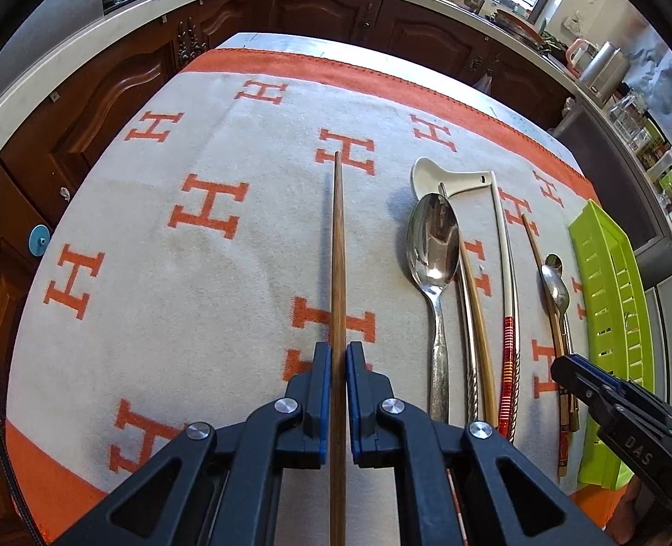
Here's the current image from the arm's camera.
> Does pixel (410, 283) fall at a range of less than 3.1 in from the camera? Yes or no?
no
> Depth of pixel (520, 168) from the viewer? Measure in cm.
Estimated at 27.0 cm.
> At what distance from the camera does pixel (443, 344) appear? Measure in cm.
The camera is 15.1 cm from pixel (443, 344).
